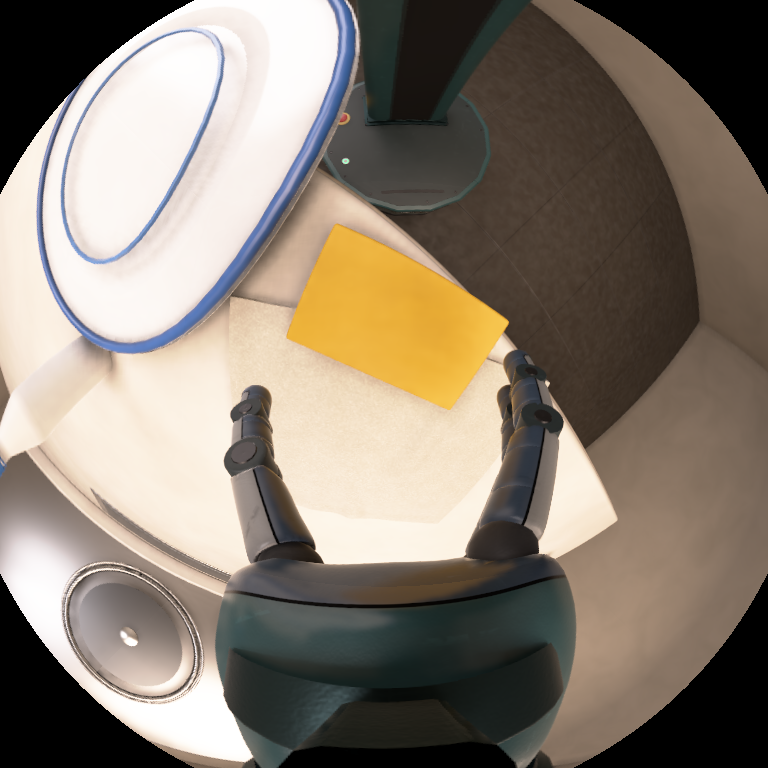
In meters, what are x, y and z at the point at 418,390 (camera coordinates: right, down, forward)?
(0.024, 0.005, 0.180)

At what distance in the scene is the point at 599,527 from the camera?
553mm

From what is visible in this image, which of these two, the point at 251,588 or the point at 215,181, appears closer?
the point at 251,588

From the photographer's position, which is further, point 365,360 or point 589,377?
point 589,377

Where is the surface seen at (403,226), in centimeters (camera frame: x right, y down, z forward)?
(7.6, -61.0, 87.1)

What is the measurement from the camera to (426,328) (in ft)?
0.523

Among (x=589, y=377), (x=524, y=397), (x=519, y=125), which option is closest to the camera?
(x=524, y=397)

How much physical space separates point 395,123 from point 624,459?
7.886ft

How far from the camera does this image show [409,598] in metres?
0.029

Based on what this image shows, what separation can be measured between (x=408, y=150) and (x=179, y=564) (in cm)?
190.5

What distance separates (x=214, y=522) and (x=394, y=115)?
3.599 feet

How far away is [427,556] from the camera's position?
0.469 m

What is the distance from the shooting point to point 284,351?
0.651ft

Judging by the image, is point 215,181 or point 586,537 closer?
point 215,181

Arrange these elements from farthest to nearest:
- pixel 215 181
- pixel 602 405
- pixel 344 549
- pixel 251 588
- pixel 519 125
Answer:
pixel 602 405 > pixel 519 125 > pixel 344 549 > pixel 215 181 > pixel 251 588

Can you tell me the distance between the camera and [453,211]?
0.831 m

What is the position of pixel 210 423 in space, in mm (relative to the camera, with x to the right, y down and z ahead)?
(-199, 45, 247)

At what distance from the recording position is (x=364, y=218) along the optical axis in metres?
0.149

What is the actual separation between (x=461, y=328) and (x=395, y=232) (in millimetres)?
81

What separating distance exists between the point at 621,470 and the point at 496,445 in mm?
2052

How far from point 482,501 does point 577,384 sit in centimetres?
143.9

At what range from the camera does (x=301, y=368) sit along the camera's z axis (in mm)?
207

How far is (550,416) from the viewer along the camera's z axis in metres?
0.067
